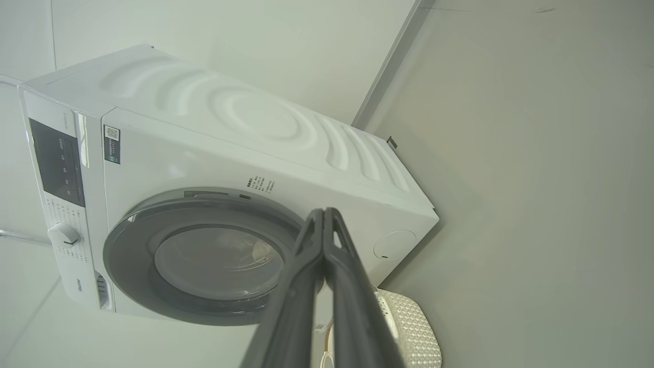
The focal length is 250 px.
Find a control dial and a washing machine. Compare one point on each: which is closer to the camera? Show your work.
Control dial: pixel (64, 236), depth: about 43.7 cm
Washing machine: pixel (153, 162), depth: about 38.8 cm
Compare the depths: 38.8 < 43.7
Closer: washing machine
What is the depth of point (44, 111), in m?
0.35
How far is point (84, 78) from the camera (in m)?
0.40
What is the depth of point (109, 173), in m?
0.40
